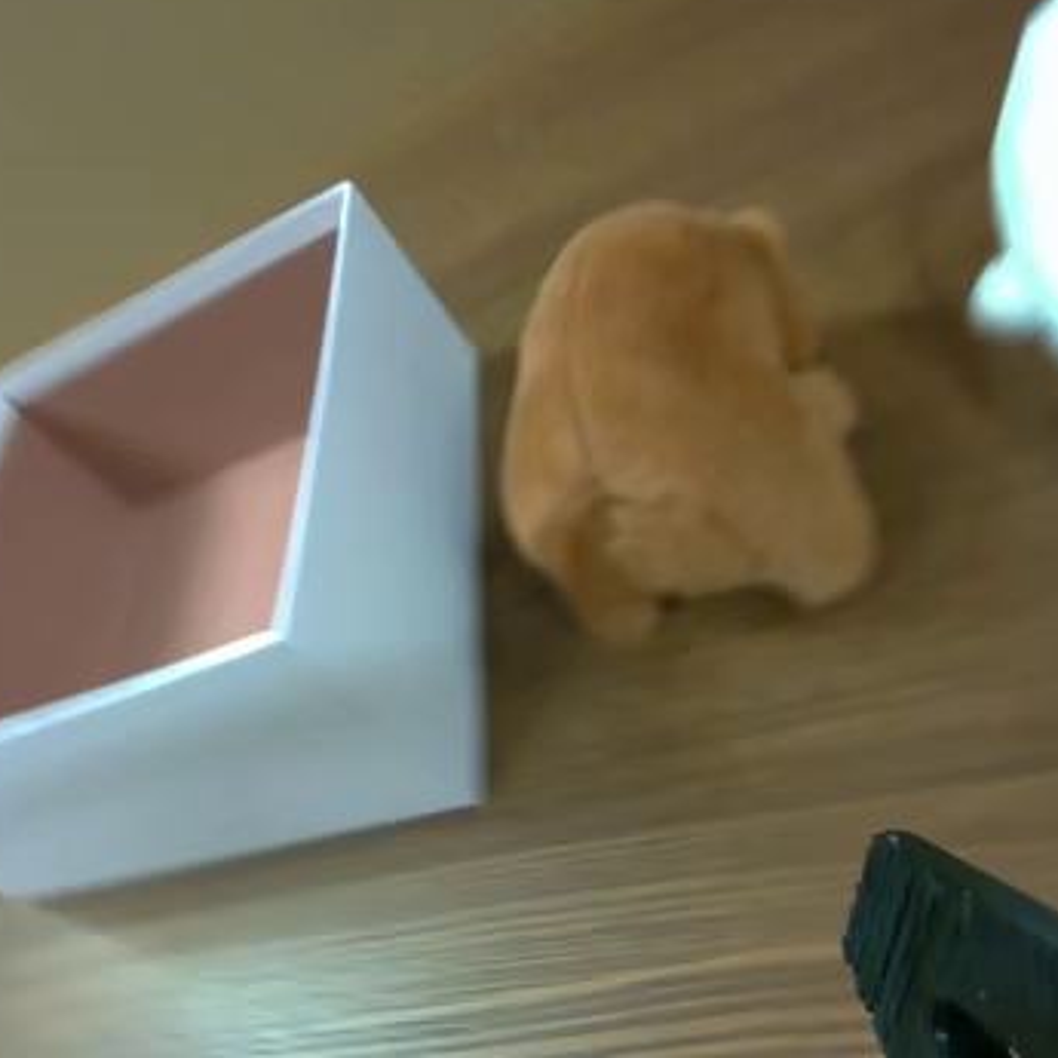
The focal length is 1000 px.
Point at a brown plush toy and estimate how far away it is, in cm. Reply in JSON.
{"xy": [685, 495], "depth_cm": 22.4}
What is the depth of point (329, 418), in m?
0.266
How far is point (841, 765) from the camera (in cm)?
22.6
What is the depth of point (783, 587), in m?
0.246
